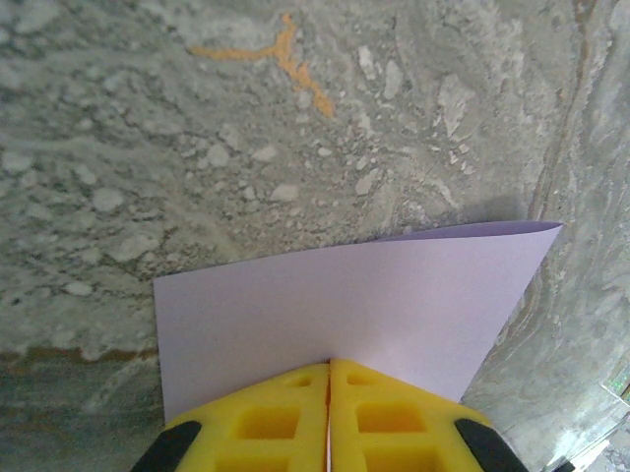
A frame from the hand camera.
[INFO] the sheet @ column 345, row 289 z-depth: 78 millimetres
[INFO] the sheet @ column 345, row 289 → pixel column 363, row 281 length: 5 millimetres
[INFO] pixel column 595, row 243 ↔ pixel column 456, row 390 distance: 75 millimetres
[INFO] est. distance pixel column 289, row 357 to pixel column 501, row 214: 63 millimetres
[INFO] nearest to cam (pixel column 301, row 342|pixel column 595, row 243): pixel column 301, row 342
